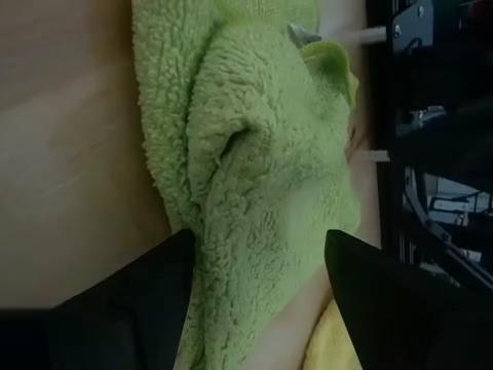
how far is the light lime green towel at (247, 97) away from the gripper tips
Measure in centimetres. around 5.1 centimetres
